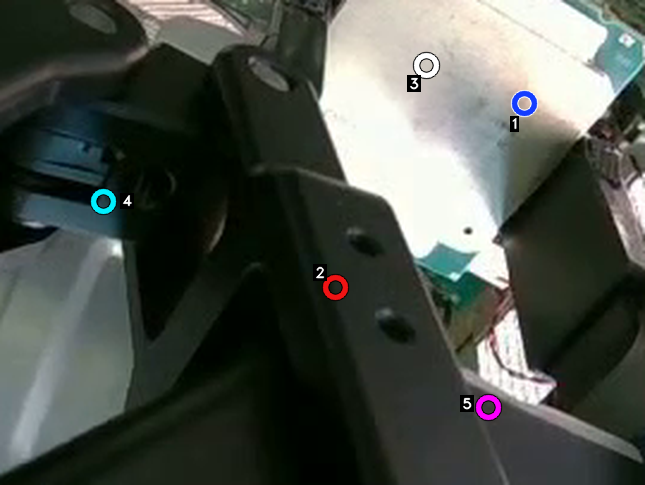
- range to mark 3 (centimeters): 14.4
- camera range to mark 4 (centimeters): 10.9
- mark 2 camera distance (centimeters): 8.3
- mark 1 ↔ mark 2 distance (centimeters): 7.5
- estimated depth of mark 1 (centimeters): 14.7
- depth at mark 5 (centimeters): 9.1
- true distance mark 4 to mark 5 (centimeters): 4.9
